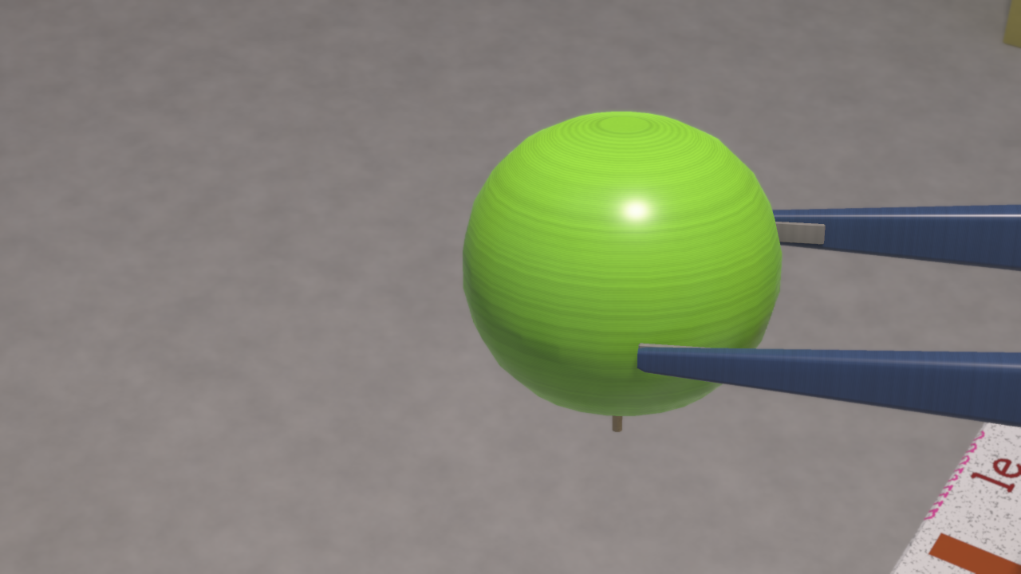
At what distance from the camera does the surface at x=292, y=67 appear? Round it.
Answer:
It's 2.8m away.
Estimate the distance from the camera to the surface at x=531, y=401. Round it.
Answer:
The depth is 2.2m.
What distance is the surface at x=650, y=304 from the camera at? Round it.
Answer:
I'd say 0.4m.
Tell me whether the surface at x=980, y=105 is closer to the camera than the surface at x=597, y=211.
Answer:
No
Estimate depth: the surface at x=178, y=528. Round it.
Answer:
Maybe 2.0m.
